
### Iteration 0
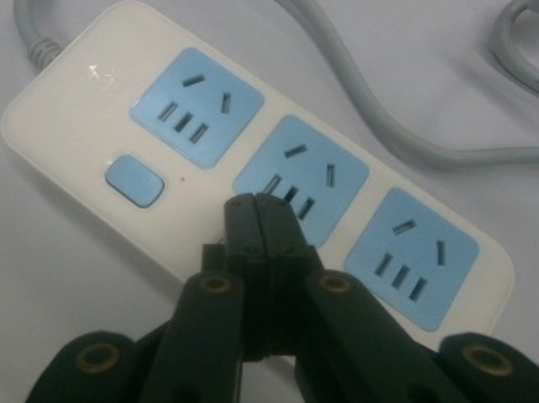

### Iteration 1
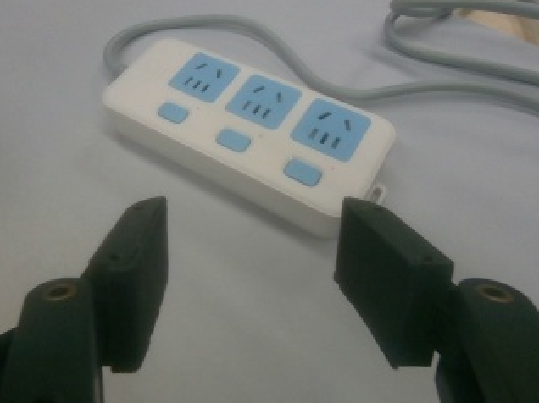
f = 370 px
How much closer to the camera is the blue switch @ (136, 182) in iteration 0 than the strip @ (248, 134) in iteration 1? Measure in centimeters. 8.8 cm.
